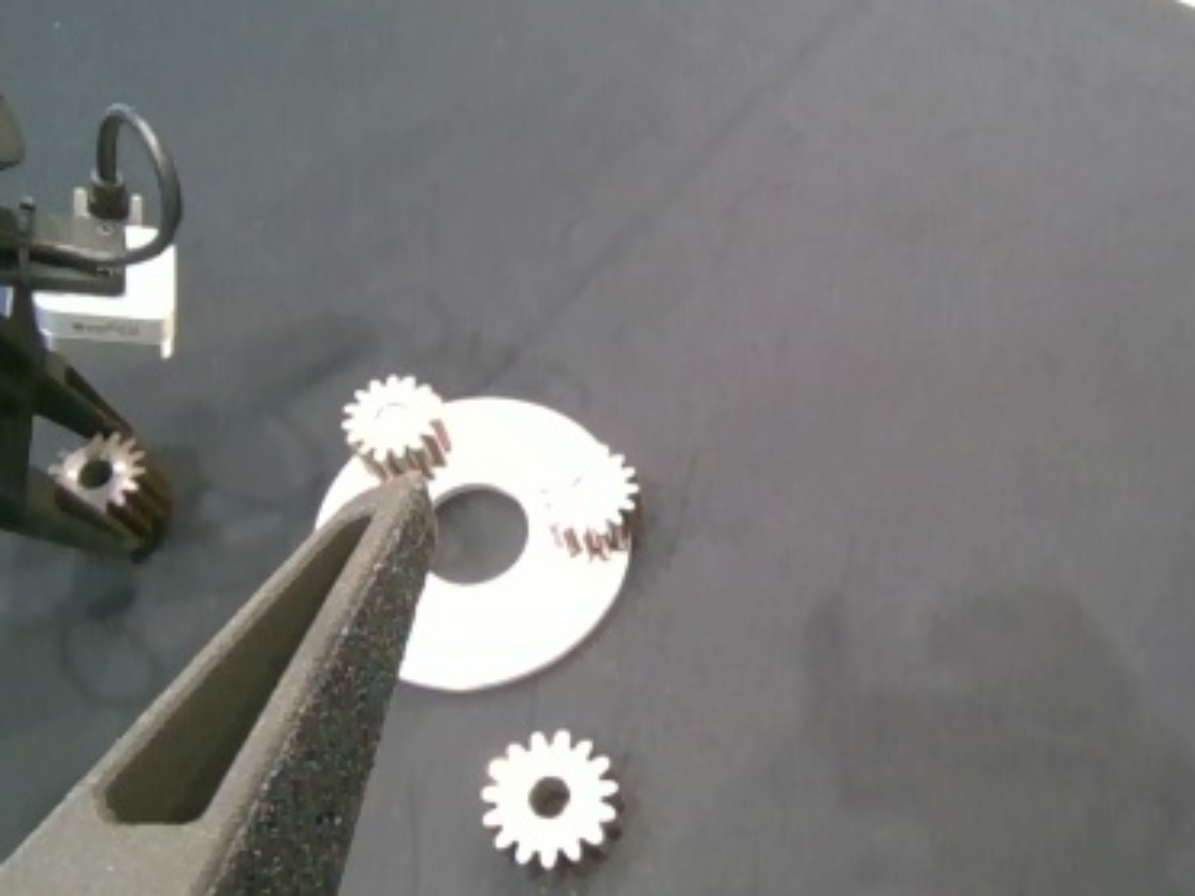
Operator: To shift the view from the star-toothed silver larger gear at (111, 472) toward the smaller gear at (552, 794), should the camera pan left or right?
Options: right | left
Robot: right
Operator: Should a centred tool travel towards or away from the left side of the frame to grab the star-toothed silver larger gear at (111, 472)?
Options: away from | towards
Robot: towards
